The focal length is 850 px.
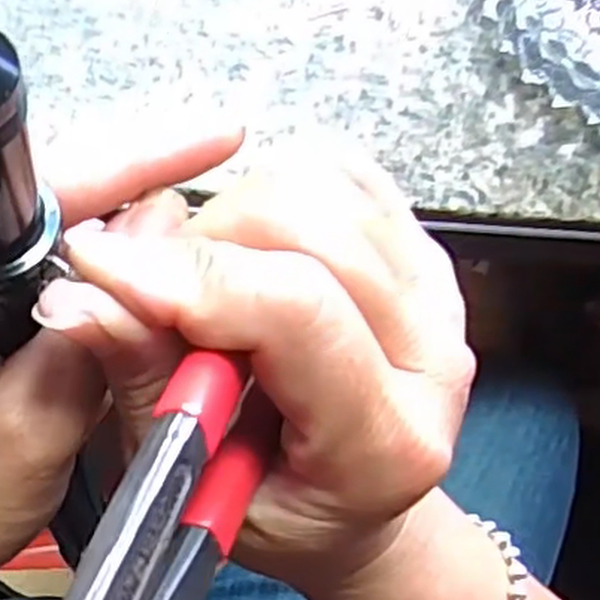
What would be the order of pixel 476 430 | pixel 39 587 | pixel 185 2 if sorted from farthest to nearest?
pixel 476 430, pixel 39 587, pixel 185 2

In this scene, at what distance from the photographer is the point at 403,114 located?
1.196ft

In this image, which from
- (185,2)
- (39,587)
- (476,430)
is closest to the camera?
(185,2)

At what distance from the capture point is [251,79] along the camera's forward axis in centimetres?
35.1

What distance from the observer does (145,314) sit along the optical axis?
0.143 metres

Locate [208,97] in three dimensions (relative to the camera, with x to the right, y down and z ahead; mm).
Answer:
(-38, -78, 344)

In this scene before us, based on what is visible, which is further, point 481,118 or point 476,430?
point 476,430

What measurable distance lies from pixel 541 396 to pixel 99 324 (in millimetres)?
416

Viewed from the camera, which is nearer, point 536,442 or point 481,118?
point 481,118

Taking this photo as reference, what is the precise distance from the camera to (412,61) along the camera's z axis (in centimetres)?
37.1

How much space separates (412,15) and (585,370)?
83.6cm

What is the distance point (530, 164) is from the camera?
0.373 meters

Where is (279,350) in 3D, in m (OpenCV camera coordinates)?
(-0.004, 0.009, 0.139)

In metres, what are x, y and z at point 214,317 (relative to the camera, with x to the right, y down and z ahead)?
(-0.015, 0.003, 0.140)

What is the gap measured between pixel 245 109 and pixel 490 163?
102mm

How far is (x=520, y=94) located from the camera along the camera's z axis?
0.383 metres

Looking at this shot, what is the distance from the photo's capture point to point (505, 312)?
1.127m

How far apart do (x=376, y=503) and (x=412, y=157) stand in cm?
22.9

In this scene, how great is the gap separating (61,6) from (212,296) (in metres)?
0.241

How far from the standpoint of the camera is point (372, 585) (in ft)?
0.696

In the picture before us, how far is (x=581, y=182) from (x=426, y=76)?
7.7cm

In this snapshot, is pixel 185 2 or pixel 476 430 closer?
pixel 185 2

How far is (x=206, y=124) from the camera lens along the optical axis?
339 millimetres
